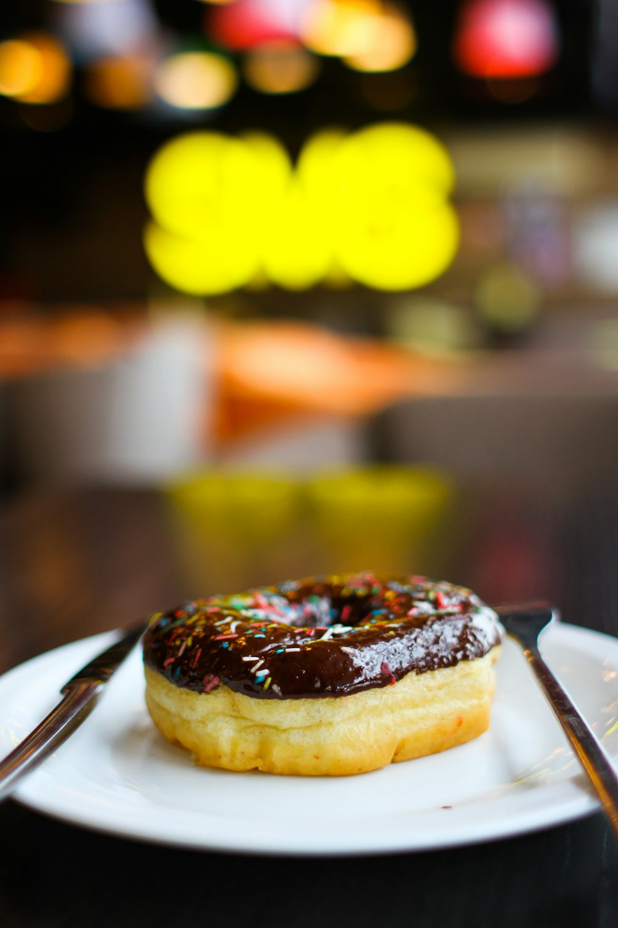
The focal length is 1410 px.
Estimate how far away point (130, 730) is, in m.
0.381
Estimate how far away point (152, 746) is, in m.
0.374
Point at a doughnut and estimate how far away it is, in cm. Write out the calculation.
Location: (324, 673)
Edge pixels: (146, 687), (497, 656)
Apparent size = sqrt((497 - 146)^2 + (687 - 656)^2) = 352 px
True size: about 9.1 cm
Depth = focal length * true size / apparent size = 1410 * 9.1 / 352 = 36.5 cm
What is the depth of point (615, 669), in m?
0.399
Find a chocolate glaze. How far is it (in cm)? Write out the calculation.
Location: (319, 635)
Edge pixels: (144, 651), (497, 621)
Apparent size = sqrt((497 - 144)^2 + (651 - 621)^2) = 354 px
True size: about 9.4 cm
Depth = focal length * true size / apparent size = 1410 * 9.4 / 354 = 37.4 cm
